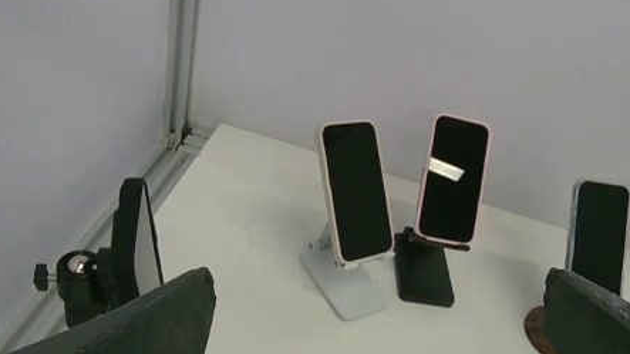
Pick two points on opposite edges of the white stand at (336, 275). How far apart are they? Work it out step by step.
True size ~ 10.8 cm
Edges: (311, 244), (368, 313)
Size in the image = sqrt((368 - 311)**2 + (313 - 244)**2) = 89 px
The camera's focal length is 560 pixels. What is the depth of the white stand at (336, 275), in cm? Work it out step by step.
Distance = focal length * true size / size in the image = 560 * 10.8 / 89 = 68.0 cm
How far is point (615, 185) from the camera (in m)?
0.637
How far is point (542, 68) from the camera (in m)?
0.745
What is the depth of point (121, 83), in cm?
64.1
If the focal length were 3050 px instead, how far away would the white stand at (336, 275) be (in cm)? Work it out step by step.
Distance = focal length * true size / size in the image = 3050 * 10.8 / 89 = 370.1 cm
